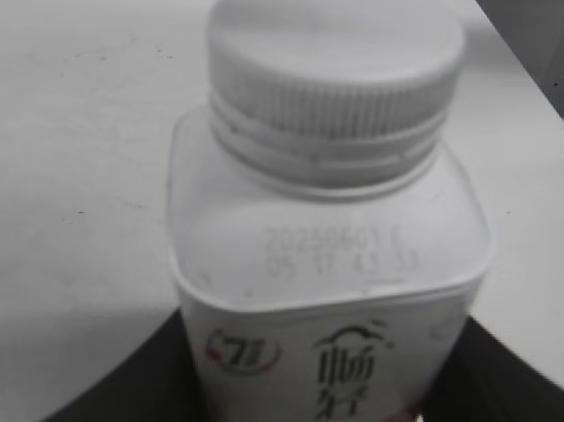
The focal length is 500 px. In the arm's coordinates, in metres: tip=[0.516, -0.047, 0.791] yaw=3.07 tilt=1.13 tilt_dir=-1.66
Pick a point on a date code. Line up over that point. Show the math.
Date code: pixel (328, 254)
Going straight down, the gripper lands at: (307, 411)
Error right in the picture: about -0.002 m
Error up in the picture: about -0.015 m (measured in the arm's xy plane; from this camera angle, the point appears above the landing spot)
Picture right, in the arm's axes = (cos(yaw), sin(yaw)) = (cos(3.07), sin(3.07)) = (-0.997, 0.072)
Picture up, in the arm's axes = (-sin(yaw), cos(yaw)) = (-0.072, -0.997)
Move = error right * picture right + error up * picture up = -0.002 * (-0.997, 0.072) + (-0.015) * (-0.072, -0.997) = (0.003, 0.015) m
Goal = tip + move = (0.516, -0.047) + (0.003, 0.015) = (0.519, -0.032) m
Distance to move = sqrt(0.003^2 + 0.015^2) = 0.015 m
Lined up before the move (within 0.02 m)? 0.015 < 0.02, so yes
